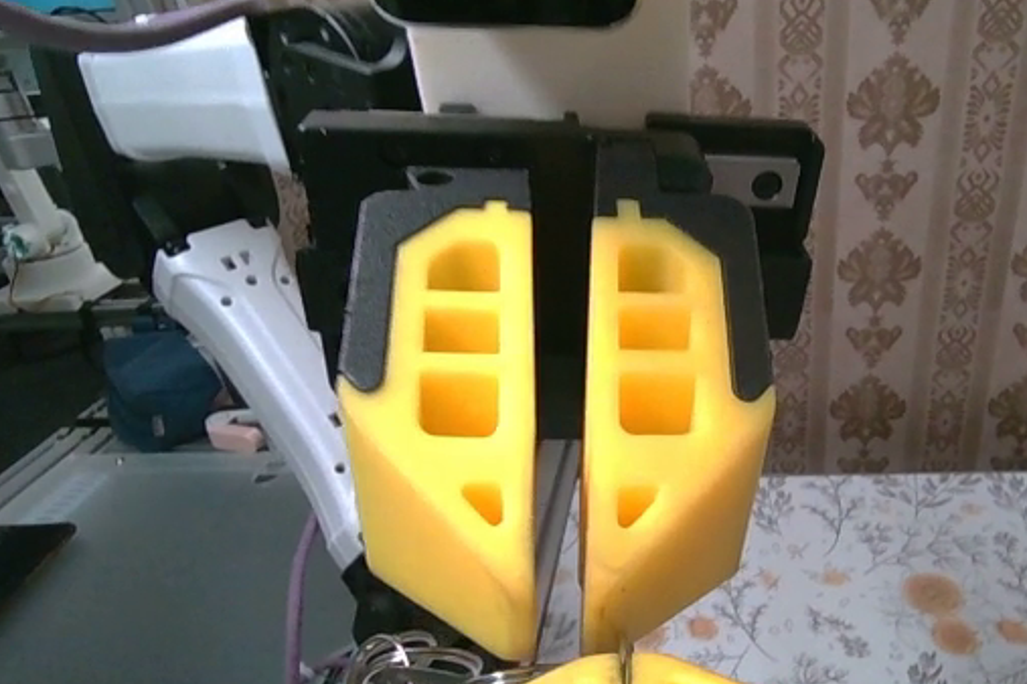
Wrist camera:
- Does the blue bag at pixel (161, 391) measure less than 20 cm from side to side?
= Yep
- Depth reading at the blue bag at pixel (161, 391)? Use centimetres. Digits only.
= 79.4
